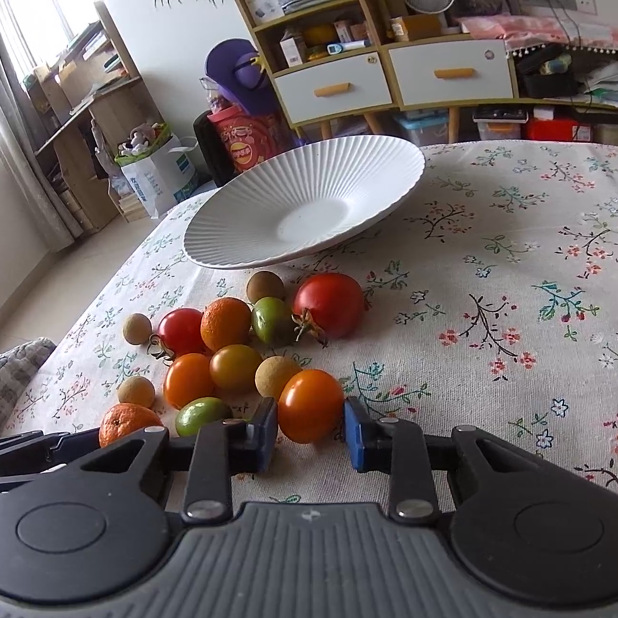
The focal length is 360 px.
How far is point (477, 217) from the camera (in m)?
0.24
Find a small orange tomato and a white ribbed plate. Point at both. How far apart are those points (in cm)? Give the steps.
Small orange tomato: at (311, 404), depth: about 15.0 cm
White ribbed plate: at (308, 198), depth: about 32.0 cm
Gap across the image: about 15.3 cm
Depth gap = 32.0 - 15.0 = 17.0 cm
Straight-line distance = sqrt(gap across the image^2 + depth gap^2) = sqrt(15.3^2 + 17.0^2) = 22.9 cm
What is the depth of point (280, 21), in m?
0.80
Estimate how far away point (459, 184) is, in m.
0.27
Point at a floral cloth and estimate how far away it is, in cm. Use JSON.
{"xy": [527, 284], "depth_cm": 17.9}
